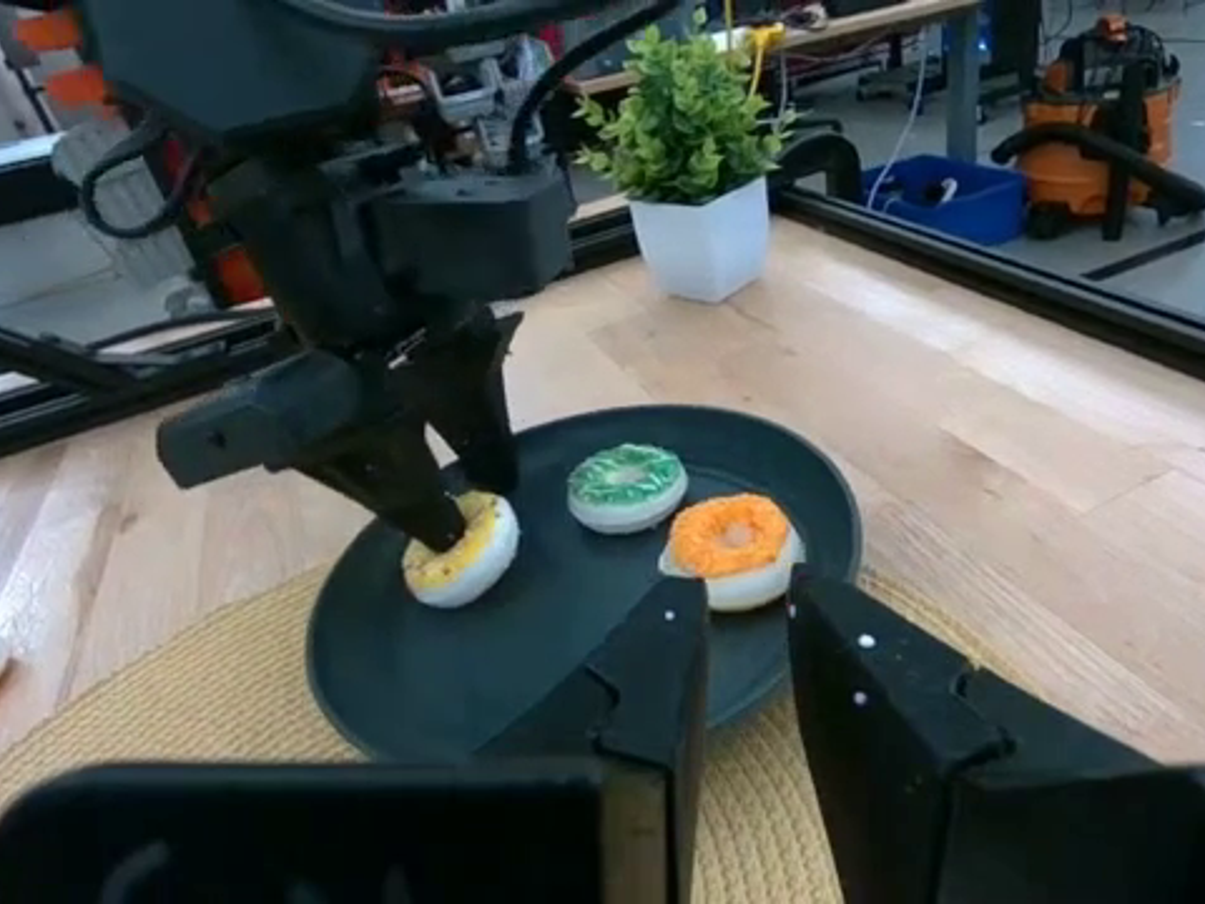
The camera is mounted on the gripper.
To get the black plate near (428, 676) to the position of the orange donut near (729, 531), move it in camera terms 4 inches right, 2 inches up and 0 inches forward.
Left/right direction to push the black plate near (428, 676) to the mint-green donut near (628, 473): right.
In image terms, the vertical direction the black plate near (428, 676) must move to reach the mint-green donut near (628, 473) is up.
